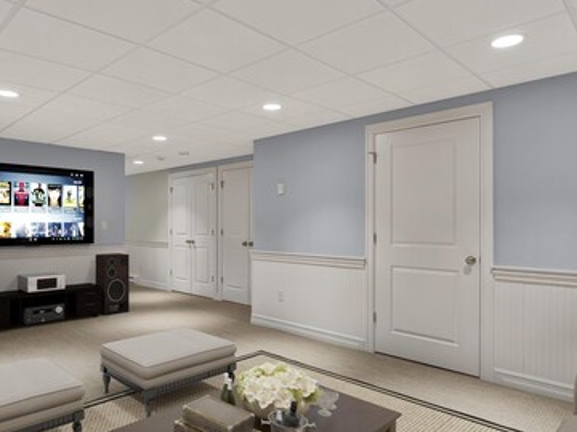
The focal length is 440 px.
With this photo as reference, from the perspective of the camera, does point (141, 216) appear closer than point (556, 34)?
No

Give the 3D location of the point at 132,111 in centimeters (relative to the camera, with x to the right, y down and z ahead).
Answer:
(-154, -102, 424)

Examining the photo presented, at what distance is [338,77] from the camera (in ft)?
11.1

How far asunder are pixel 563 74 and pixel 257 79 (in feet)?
7.64

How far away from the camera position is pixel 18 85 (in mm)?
3467

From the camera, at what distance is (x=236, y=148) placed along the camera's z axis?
6.35 metres

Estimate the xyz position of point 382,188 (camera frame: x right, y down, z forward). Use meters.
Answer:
(0.94, -0.28, 4.43)

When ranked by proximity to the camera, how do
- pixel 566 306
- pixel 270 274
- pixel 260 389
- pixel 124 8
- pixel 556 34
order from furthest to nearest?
pixel 270 274
pixel 566 306
pixel 556 34
pixel 124 8
pixel 260 389

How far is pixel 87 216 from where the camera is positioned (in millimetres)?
6210

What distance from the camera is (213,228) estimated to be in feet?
24.9

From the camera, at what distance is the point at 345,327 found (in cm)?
478

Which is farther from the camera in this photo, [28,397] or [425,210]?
[425,210]

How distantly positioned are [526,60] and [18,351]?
5208 mm

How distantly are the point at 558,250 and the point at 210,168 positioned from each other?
5.52m

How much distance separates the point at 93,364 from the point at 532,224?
4025mm

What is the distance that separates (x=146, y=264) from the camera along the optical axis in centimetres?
919

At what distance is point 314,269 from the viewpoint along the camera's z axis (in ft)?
16.7

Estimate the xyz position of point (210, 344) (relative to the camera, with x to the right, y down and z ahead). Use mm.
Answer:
(-604, 994, 3330)

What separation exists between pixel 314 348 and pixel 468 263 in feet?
6.01

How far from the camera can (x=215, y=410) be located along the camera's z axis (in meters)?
1.83

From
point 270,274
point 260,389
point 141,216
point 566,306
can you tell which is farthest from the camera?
point 141,216

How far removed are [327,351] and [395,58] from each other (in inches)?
117

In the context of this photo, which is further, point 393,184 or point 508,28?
point 393,184
